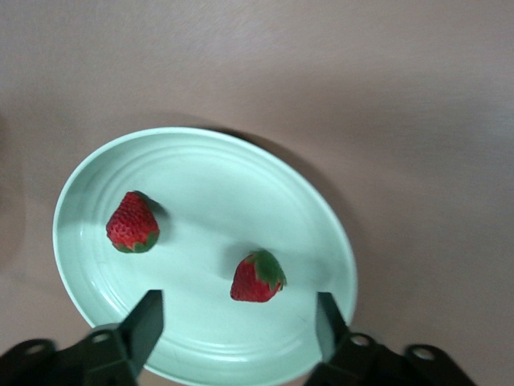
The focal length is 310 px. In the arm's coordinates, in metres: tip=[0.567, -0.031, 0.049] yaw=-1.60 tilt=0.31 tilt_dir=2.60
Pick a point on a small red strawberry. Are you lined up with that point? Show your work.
Small red strawberry: pixel (259, 277)
Spot straight below the gripper: (249, 282)
Offset right in the image ≈ 0.006 m
Offset up in the image ≈ 0.002 m
Image right, in the arm's axes = (cos(yaw), sin(yaw)) = (cos(-1.60), sin(-1.60)) = (-0.029, -1.000)
Image up, in the arm's axes = (-sin(yaw), cos(yaw)) = (1.000, -0.029)
Move = offset right × image right + offset up × image up = 0.006 × (-0.029, -1.000) + 0.002 × (1.000, -0.029) = (0.002, -0.006) m
Goal = tip + move = (0.567, -0.031) + (0.002, -0.006) = (0.569, -0.037) m
Length of the move = √(0.002² + (-0.006)²) = 0.006 m
Lined up (within 0.02 m)? 0.006 < 0.02, so yes
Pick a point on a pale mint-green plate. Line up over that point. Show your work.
Pale mint-green plate: pixel (230, 200)
Spot straight below the gripper: (249, 282)
Offset right in the image ≈ -0.014 m
Offset up in the image ≈ 0.045 m
Image right, in the arm's axes = (cos(yaw), sin(yaw)) = (cos(-1.60), sin(-1.60)) = (-0.029, -1.000)
Image up, in the arm's axes = (-sin(yaw), cos(yaw)) = (1.000, -0.029)
Move = offset right × image right + offset up × image up = -0.014 × (-0.029, -1.000) + 0.045 × (1.000, -0.029) = (0.045, 0.013) m
Goal = tip + move = (0.567, -0.031) + (0.045, 0.013) = (0.612, -0.018) m
Length of the move = √(0.045² + 0.013²) = 0.047 m
Lined up to begin with (within 0.02 m)? 0.047 ≥ 0.02, so no
